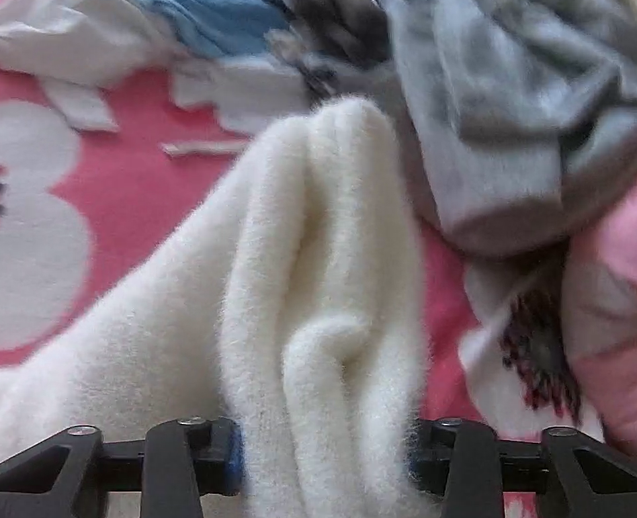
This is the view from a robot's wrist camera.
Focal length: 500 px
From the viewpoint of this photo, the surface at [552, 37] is 35 cm away.
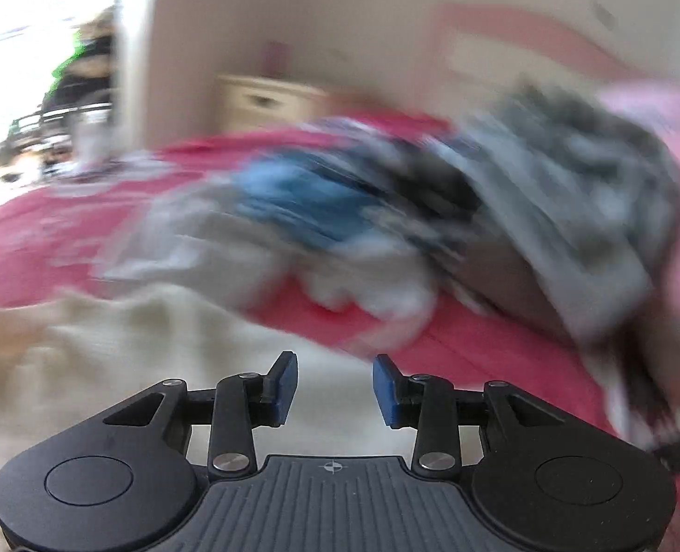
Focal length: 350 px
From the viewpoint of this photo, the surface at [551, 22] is 77 cm away.
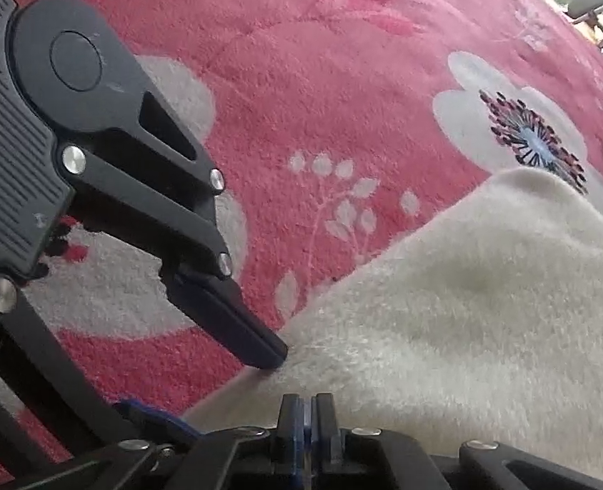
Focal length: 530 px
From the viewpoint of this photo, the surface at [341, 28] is 40 cm away.
